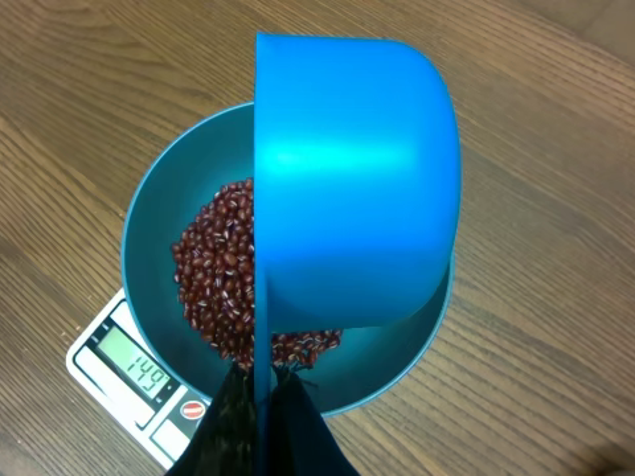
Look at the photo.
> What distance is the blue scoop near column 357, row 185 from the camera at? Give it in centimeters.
7.7 cm.
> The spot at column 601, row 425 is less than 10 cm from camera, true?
No
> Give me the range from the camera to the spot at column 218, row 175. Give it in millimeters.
268 mm from the camera.
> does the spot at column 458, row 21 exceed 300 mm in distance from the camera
Yes
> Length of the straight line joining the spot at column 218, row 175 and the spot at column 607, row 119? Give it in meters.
Approximately 0.331 m.
